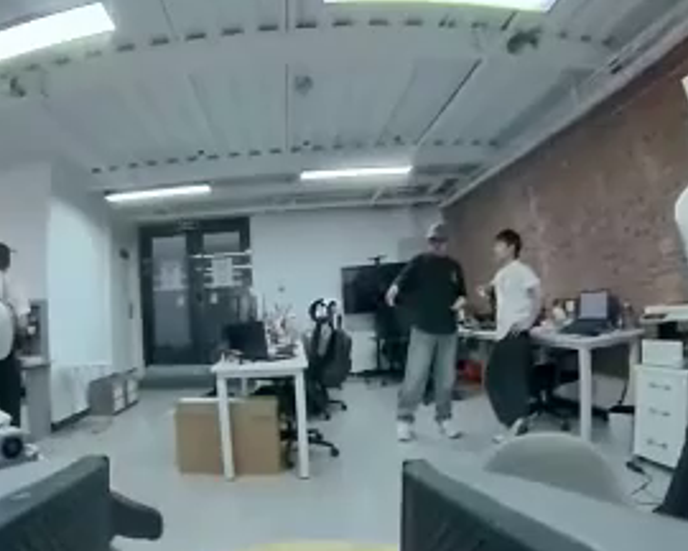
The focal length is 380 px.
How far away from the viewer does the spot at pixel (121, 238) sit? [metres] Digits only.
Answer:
4.89
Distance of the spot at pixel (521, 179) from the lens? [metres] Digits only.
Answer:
4.18
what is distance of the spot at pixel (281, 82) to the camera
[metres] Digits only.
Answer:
2.95
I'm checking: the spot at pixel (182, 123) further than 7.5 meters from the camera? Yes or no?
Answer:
no
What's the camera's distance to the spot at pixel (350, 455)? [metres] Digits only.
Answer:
2.85
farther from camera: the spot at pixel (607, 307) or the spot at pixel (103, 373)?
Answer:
spot at pixel (103, 373)
